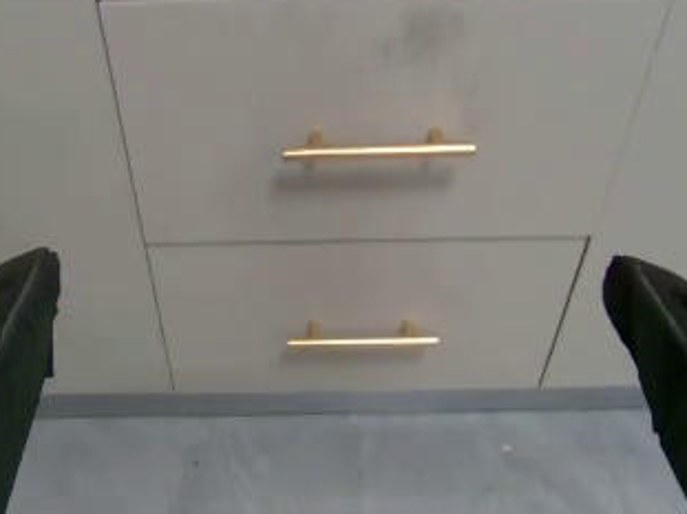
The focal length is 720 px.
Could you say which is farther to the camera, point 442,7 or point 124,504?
point 124,504

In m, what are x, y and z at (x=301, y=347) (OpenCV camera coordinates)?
(-0.045, 0.094, 0.740)

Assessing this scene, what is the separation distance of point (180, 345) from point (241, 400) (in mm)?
145

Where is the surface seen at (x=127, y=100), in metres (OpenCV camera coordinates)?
(-0.167, -0.120, 0.547)

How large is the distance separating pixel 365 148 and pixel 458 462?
440 mm

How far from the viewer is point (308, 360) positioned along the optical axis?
76.7 centimetres

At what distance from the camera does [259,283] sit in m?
0.685

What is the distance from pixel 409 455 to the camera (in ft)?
2.786

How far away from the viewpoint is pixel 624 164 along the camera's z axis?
24.70 inches

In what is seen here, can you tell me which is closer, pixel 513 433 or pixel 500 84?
pixel 500 84

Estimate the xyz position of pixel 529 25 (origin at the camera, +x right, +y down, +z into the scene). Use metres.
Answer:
(0.131, -0.166, 0.537)

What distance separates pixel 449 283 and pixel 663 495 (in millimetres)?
382

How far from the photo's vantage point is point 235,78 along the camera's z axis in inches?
21.37

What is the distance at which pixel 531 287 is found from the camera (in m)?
0.716

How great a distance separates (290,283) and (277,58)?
230mm

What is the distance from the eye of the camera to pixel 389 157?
581mm

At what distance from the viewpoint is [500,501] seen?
0.814m

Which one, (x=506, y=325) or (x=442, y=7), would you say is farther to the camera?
(x=506, y=325)

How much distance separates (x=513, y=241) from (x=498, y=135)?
0.119m

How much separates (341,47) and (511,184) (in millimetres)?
196

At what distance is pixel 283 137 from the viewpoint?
0.580m
